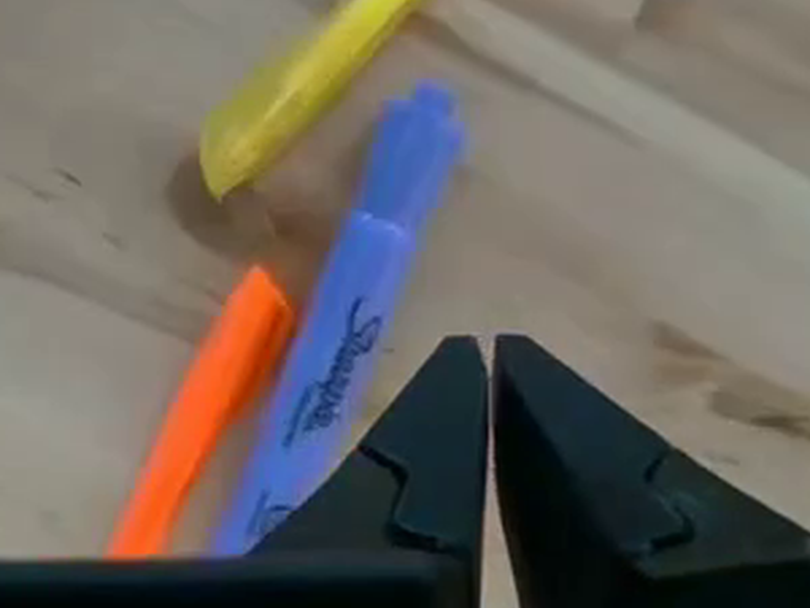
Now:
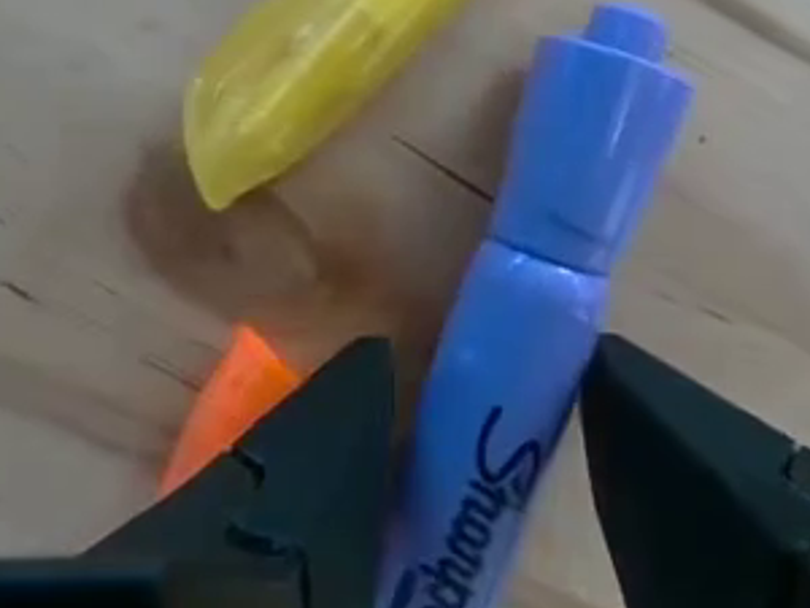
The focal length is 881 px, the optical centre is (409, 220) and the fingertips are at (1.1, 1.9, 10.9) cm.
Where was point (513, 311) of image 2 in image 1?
[368, 246]
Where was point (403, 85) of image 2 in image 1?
[320, 124]
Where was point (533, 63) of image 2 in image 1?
[379, 117]
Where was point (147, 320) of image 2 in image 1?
[181, 257]
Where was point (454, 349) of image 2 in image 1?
[336, 267]
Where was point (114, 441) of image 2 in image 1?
[167, 323]
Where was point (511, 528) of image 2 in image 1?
[365, 362]
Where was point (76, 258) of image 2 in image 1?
[142, 222]
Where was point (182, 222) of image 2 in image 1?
[198, 202]
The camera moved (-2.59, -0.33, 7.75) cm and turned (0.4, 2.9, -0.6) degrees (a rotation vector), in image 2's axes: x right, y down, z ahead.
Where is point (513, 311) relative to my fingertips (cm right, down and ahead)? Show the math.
Match in image 1: (368, 246)
Lens distortion: small
With the camera's turn undone = (368, 246) rotated by (-0.4, -2.9, 0.6) degrees = (323, 252)
Disparity in x = 323 - 513 = -190 px
Pixels from centre = 323 - 409 = -86 px
Depth = (focal length * move right - pixels from centre * move ahead) / disparity = (881 * (-2.59) - (-86) * 7.75) / (-190) = (-2281.79 - (-666.5)) / (-190) = -1615.29 / (-190) = 8.5 cm
Right of the camera = (x - centre x) * depth / focal length = (513 - 409) * 8.5 / 881 = 1.0 cm
Down from the camera = (y - centre y) * depth / focal length = (311 - 220) * 8.5 / 881 = 0.9 cm
From the fingertips = (right, down, depth) - fingertips = (1.0, 0.9, 8.5) - (1.1, 1.9, 10.9) = (-0.1, -1.0, -2.4) cm
Between the fingers? maybe
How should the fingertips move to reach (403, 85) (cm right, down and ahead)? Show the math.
Match in image 1: (320, 124)
Lens distortion: small
With the camera's turn undone = (320, 124) rotated by (-0.4, -2.9, 0.6) degrees = (276, 128)
Disparity in x = 276 - 403 = -127 px
Pixels from centre = 276 - 409 = -133 px
Depth = (focal length * move right - pixels from centre * move ahead) / disparity = (881 * (-2.59) - (-133) * 7.75) / (-127) = (-2281.79 - (-1030.75)) / (-127) = -1251.04 / (-127) = 9.9 cm
Right of the camera = (x - centre x) * depth / focal length = (403 - 409) * 9.9 / 881 = -0.1 cm
Down from the camera = (y - centre y) * depth / focal length = (85 - 220) * 9.9 / 881 = -1.5 cm
From the fingertips = (right, down, depth) - fingertips = (-0.1, -1.5, 9.9) - (1.1, 1.9, 10.9) = (-1.2, -3.4, -1.0) cm
Between the fingers? no
